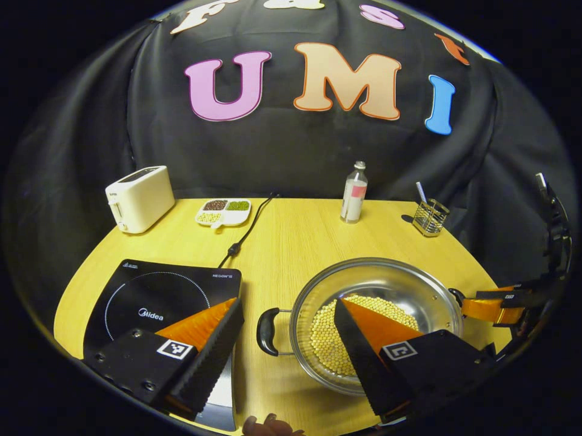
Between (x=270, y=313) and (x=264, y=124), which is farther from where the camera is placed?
(x=264, y=124)

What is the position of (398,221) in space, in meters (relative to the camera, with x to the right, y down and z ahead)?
(0.327, 0.012, 0.530)

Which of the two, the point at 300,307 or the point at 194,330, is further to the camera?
the point at 300,307

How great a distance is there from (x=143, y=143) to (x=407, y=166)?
101.0cm

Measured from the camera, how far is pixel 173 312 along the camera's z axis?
0.202 m

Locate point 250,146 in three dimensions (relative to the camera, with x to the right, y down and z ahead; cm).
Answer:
(-12.9, -26.2, 57.5)

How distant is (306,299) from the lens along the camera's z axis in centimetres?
22.3

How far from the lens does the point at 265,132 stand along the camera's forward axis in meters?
0.545

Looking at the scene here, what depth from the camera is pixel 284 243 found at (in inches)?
17.25

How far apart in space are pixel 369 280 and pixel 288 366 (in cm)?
20.0

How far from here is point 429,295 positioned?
23.6 cm

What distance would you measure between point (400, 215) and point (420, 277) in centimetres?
35.8

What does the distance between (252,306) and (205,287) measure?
0.085 metres

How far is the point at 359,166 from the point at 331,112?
0.219 m

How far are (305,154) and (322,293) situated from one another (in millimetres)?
479

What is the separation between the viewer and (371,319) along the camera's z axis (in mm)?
111

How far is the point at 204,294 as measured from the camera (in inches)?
9.51

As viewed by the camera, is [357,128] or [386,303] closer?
[386,303]

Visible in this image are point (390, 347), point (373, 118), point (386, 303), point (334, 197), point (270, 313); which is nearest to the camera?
point (390, 347)

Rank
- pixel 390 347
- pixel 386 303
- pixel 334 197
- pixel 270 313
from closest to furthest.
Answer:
1. pixel 390 347
2. pixel 270 313
3. pixel 386 303
4. pixel 334 197

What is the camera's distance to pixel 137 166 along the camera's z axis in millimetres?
594

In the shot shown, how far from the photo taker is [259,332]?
181 mm

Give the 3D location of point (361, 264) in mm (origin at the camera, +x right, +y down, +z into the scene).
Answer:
(110, 83, 282)
